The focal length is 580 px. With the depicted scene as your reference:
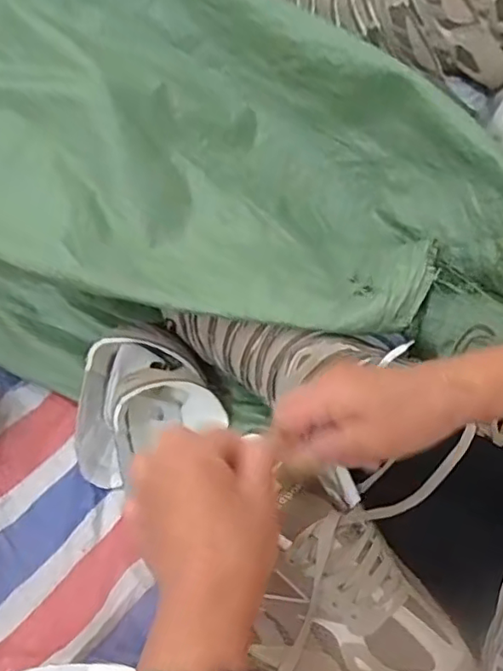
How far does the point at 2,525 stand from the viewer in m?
0.87

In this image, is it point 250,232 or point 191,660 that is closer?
point 191,660

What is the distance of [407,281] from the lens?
2.486 ft

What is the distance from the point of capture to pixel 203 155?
91.8cm

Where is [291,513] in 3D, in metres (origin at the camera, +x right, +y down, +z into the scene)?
(0.027, 0.120, 0.371)

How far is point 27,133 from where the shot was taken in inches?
34.97

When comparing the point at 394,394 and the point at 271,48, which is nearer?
the point at 394,394

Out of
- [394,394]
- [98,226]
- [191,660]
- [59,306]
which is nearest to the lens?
[191,660]

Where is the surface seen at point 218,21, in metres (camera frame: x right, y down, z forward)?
(-0.023, -0.365, 0.904)

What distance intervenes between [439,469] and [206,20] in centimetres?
71.7

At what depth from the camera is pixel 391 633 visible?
0.32 meters

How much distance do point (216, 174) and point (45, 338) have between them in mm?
347

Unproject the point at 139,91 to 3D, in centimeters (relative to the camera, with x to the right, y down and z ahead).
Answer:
(-12.6, -28.2, 90.8)

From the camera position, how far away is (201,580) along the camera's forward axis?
249 mm

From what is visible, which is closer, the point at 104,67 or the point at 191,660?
the point at 191,660

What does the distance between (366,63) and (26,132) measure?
17.00 inches

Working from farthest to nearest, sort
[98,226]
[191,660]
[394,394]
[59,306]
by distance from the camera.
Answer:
[59,306]
[98,226]
[394,394]
[191,660]

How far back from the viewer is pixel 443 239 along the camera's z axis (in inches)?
35.37

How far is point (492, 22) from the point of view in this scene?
873 millimetres

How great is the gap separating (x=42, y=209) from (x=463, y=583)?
68.3 cm

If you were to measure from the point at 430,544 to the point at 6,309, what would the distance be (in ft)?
2.33

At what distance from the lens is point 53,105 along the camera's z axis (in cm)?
88.7

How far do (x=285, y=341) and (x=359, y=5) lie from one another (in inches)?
19.15
